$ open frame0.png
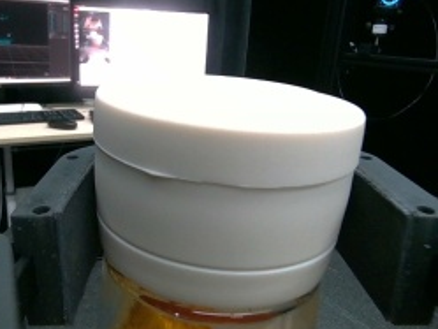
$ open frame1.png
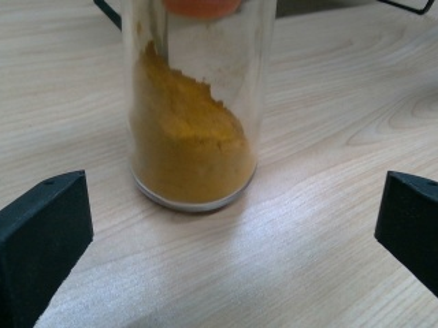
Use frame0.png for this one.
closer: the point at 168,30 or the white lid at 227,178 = white lid at 227,178
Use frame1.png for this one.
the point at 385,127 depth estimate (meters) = 0.23
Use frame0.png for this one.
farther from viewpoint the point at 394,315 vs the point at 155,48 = point at 155,48
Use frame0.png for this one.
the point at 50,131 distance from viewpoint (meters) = 1.44
